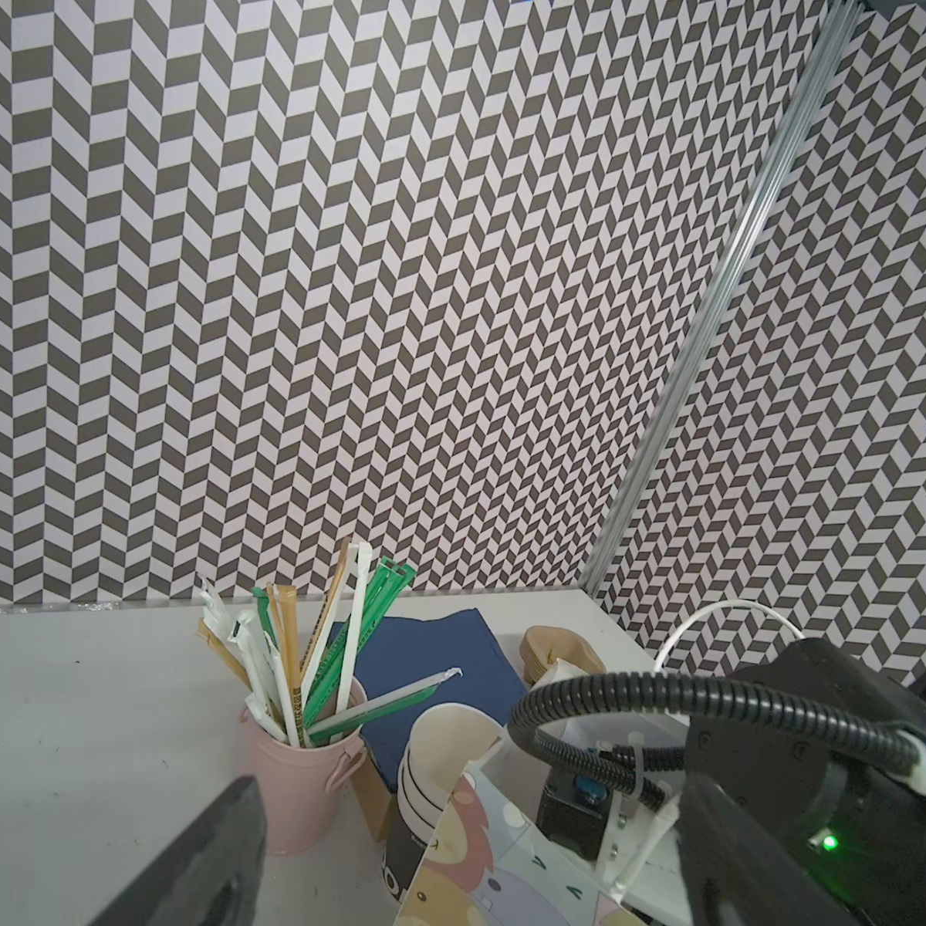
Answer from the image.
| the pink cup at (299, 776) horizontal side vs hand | left |
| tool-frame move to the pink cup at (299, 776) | left: 4.4 inches, down: 10.6 inches, forward: 7.9 inches |
